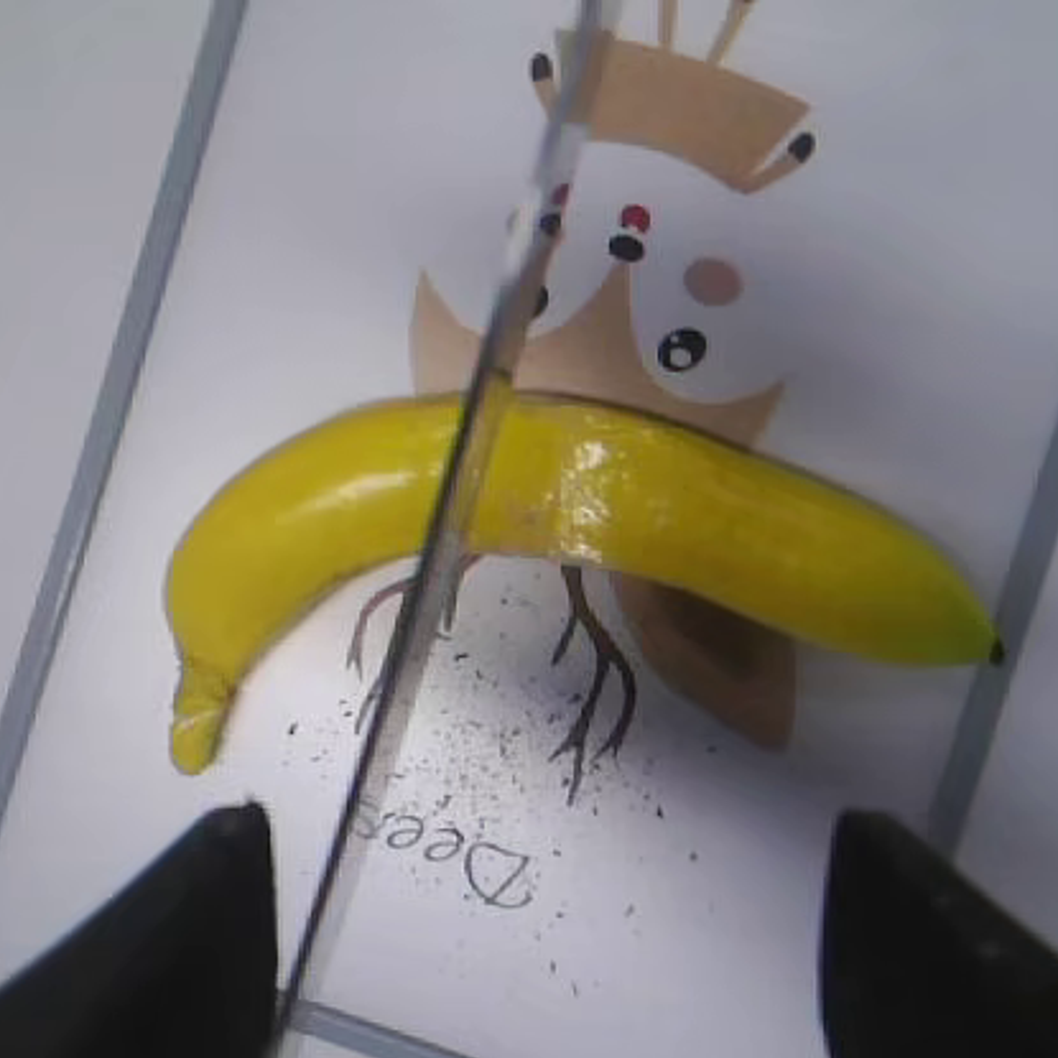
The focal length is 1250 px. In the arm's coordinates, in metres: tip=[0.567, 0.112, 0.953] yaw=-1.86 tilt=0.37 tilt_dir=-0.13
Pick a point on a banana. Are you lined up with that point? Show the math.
Banana: pixel (602, 485)
Where the gripper would land: (583, 715)
Error right in the picture: about 0.004 m
Error up in the picture: about 0.051 m
Picture right, in the arm's axes = (cos(yaw), sin(yaw)) = (cos(-1.86), sin(-1.86)) = (-0.285, -0.958)
Picture up, in the arm's axes = (-sin(yaw), cos(yaw)) = (0.958, -0.285)
Move = error right * picture right + error up * picture up = 0.004 * (-0.285, -0.958) + 0.051 * (0.958, -0.285) = (0.048, -0.018) m
Goal = tip + move = (0.567, 0.112) + (0.048, -0.018) = (0.615, 0.094) m
Distance to move = sqrt(0.048^2 + (-0.018)^2) = 0.051 m
Lined up (within 0.02 m)? 0.051 >= 0.02, so no
